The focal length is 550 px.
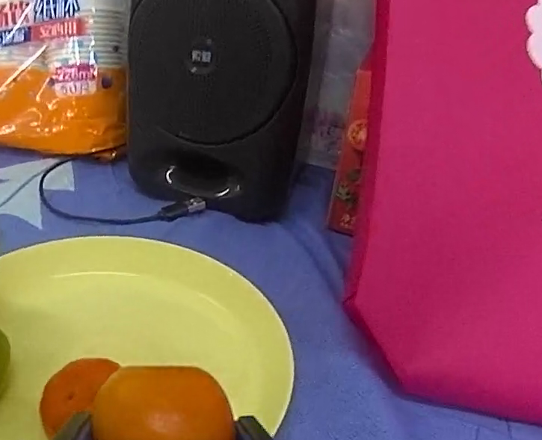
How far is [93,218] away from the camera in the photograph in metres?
0.36

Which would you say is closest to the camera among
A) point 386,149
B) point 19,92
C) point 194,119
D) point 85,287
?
point 386,149

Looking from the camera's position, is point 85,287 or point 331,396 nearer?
point 331,396

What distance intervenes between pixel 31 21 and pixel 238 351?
328mm

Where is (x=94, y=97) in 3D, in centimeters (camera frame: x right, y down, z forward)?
(-13.8, -10.1, 42.5)

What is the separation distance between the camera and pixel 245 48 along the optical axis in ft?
1.11

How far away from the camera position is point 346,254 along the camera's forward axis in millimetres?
361

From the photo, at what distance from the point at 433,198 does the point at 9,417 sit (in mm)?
211

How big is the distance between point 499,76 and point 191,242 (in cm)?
20.8

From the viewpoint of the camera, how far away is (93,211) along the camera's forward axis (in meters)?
0.37

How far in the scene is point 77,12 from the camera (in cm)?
41.0

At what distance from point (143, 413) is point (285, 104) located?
0.27 meters

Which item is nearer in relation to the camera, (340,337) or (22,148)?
(340,337)

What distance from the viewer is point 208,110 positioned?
36.1 centimetres

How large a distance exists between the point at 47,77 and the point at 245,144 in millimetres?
184

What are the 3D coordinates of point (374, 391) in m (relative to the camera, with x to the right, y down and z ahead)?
(0.050, 0.077, 0.247)

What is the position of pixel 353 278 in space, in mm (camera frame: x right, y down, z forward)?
(39, 26, 258)

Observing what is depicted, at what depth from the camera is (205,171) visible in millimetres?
389

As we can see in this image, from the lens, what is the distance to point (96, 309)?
281 mm

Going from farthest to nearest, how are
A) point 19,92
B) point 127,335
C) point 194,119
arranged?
point 19,92
point 194,119
point 127,335

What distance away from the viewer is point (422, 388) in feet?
0.81

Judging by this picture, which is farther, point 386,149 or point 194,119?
point 194,119

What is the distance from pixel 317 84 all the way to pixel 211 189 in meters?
0.12
